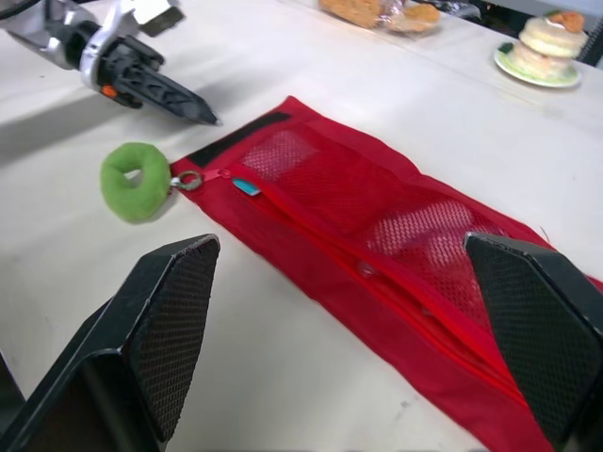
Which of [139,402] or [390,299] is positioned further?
[390,299]

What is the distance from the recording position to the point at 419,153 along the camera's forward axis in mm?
382

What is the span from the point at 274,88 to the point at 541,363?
0.440 meters

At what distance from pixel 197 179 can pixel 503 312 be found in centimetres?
28.8

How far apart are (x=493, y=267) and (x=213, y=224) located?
0.791 feet

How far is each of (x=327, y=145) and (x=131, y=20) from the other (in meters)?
0.213

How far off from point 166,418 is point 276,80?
1.503ft

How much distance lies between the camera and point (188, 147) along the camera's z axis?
36.0 centimetres

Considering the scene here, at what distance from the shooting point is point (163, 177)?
1.021 ft

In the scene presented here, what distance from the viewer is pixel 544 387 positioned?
0.069 meters

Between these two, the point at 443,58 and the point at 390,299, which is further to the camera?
the point at 443,58

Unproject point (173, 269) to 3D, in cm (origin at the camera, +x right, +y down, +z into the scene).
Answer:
(-2.5, 0.9, 7.2)

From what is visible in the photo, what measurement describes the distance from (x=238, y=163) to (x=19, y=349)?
213 millimetres

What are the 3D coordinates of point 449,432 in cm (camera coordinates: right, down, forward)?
(8.3, 11.8, 20.5)

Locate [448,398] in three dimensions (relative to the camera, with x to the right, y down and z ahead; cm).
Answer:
(8.7, 10.5, 21.9)

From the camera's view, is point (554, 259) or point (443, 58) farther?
point (443, 58)

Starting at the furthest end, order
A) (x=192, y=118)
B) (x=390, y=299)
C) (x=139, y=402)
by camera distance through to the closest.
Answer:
(x=192, y=118)
(x=390, y=299)
(x=139, y=402)

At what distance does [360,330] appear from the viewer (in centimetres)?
24.3

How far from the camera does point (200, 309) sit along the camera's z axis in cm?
8.5

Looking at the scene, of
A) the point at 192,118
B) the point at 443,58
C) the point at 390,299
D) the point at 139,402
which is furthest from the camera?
the point at 443,58

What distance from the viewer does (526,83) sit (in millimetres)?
530

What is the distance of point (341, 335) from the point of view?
240mm

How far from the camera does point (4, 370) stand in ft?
0.690
